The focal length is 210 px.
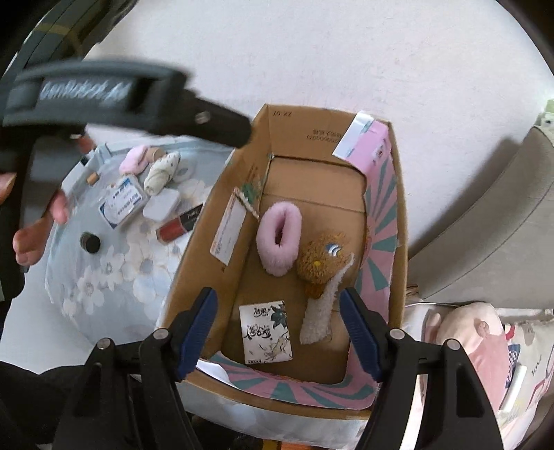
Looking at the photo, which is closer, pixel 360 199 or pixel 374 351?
pixel 374 351

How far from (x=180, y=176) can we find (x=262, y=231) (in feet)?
0.673

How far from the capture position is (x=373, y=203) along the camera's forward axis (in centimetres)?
23.4

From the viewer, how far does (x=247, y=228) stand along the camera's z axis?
0.763 ft

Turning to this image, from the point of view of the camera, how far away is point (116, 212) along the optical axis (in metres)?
0.268

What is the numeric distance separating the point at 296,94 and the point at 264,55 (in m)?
0.067

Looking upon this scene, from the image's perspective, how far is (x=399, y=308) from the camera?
0.122 metres

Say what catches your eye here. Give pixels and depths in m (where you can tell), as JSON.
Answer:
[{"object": "small black cap", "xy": [90, 242]}, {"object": "open cardboard box", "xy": [398, 249], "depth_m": 0.147}, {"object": "red lipstick", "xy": [180, 223], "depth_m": 0.264}, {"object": "printed tissue pack", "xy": [265, 332], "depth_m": 0.197}, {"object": "rolled sock", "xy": [161, 173], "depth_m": 0.303}, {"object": "brown plush toy", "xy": [320, 260], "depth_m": 0.203}]

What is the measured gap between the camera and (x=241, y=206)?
21.7cm

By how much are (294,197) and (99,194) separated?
1.319 ft

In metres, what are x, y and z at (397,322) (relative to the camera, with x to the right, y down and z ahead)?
(0.081, 0.060, 0.118)

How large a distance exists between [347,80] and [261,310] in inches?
10.74

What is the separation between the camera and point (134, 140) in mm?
340

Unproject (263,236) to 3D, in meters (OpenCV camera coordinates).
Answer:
(-0.012, 0.004, 0.210)

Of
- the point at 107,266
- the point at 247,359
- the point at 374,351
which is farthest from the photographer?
the point at 107,266

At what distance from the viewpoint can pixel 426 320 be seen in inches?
14.04

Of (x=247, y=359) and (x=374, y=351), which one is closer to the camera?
(x=374, y=351)

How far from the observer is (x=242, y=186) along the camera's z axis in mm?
215
